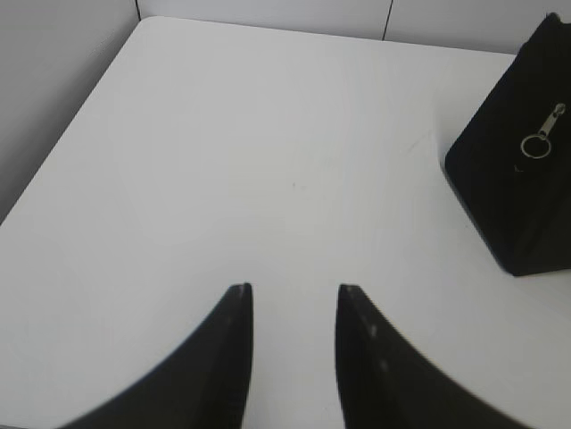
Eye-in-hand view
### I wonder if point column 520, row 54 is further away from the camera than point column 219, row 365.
yes

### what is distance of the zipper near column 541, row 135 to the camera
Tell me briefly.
Looks like 15.2 in.

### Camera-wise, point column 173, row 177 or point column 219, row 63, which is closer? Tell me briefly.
Point column 173, row 177, I think.

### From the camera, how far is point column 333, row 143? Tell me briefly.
Looks like 20.3 in.

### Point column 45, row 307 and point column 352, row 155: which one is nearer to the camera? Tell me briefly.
Point column 45, row 307 is in front.

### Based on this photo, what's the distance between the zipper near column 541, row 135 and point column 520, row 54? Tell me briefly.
About 2.8 in, straight-line.

